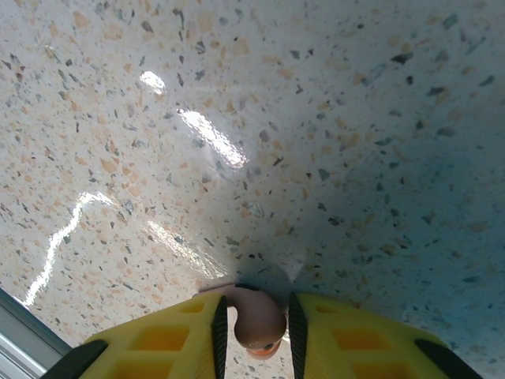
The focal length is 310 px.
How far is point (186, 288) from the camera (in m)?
0.10
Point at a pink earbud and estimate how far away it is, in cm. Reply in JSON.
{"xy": [260, 325], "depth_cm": 8.4}
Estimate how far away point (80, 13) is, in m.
0.07
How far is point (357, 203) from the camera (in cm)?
7.2
